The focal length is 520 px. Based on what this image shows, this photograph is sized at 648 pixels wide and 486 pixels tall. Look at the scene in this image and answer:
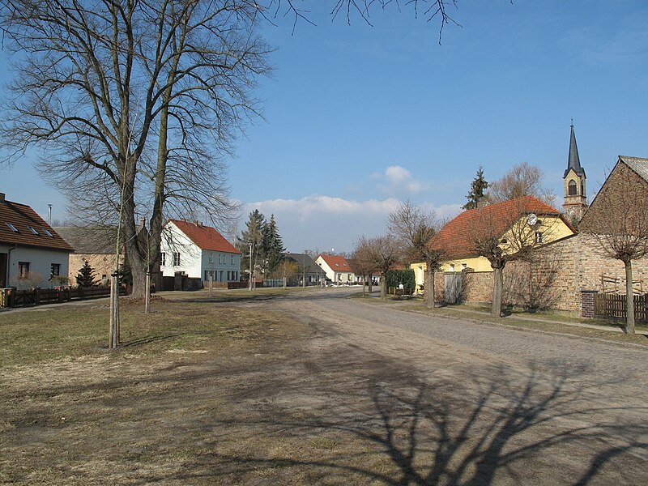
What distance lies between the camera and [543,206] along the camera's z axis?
33250 mm

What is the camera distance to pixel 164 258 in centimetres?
6569

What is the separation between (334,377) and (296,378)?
661 millimetres

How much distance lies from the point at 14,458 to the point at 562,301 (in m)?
23.4

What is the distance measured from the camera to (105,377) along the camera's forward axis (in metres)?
8.69

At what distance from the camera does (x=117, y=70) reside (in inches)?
998

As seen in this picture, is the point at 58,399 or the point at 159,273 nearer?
the point at 58,399

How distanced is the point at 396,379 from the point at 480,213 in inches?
704

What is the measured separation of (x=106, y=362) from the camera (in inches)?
398

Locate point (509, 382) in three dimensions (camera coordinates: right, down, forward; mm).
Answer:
(3132, 2354, 8781)

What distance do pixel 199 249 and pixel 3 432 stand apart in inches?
2421

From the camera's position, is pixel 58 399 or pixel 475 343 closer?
pixel 58 399

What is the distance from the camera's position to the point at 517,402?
23.9 feet

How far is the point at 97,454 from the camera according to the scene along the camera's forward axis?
16.0 feet

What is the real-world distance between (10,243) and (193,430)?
30475 millimetres

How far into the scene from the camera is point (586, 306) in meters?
21.7

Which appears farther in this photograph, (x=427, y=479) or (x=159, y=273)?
(x=159, y=273)

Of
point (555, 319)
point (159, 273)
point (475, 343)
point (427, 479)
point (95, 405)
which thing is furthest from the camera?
point (159, 273)

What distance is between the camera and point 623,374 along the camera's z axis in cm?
984

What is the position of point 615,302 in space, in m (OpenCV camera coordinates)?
(11.26, 2.30, 20.16)

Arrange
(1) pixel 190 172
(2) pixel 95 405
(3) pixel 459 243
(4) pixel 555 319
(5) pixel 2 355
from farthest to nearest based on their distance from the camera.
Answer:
(3) pixel 459 243
(1) pixel 190 172
(4) pixel 555 319
(5) pixel 2 355
(2) pixel 95 405

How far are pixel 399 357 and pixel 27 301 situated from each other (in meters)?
23.0

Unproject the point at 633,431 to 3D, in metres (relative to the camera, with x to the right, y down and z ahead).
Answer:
(3.55, 2.16, 5.98)
